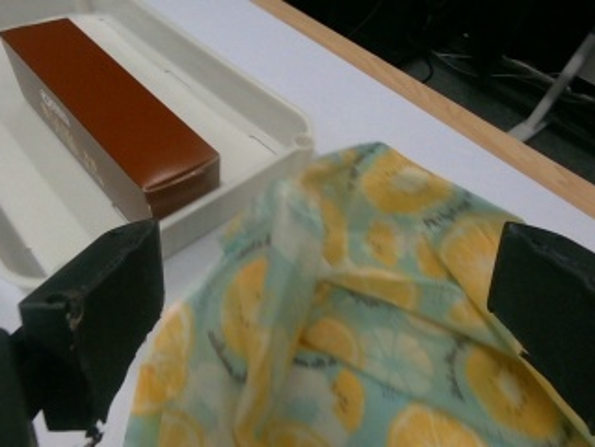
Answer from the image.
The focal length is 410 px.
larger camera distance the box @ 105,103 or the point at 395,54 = the point at 395,54
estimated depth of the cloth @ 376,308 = 9 in
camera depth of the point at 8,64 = 13 in
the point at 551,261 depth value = 3 in
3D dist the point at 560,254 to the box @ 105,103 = 9 in
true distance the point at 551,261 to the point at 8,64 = 16 in
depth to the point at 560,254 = 3 in
